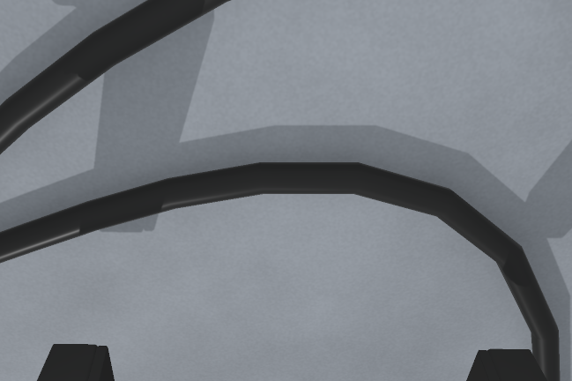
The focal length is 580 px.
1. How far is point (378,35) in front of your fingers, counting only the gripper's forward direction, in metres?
~0.018 metres.
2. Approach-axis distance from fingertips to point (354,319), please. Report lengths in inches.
~0.7 inches.
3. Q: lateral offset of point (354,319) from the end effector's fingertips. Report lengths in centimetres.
Right by 1.6 centimetres.
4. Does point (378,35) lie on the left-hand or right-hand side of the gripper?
Right.
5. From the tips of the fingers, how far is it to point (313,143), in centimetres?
~4.7 centimetres.
